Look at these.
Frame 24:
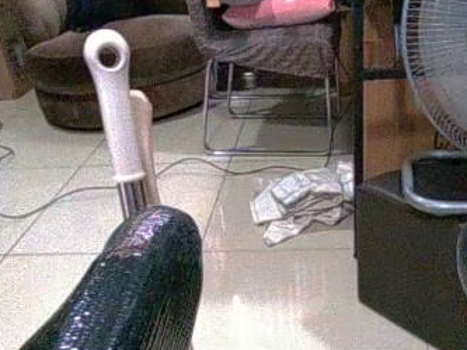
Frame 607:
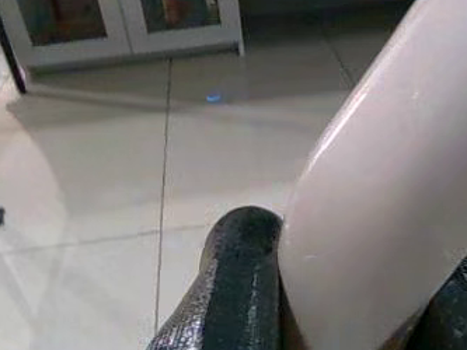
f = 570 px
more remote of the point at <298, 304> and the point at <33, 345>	point at <33, 345>
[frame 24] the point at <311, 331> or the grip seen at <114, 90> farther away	point at <311, 331>
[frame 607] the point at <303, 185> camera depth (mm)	69
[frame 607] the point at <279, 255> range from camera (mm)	70
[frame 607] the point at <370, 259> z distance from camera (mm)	63
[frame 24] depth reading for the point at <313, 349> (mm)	1120
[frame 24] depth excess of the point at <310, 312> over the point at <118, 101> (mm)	801
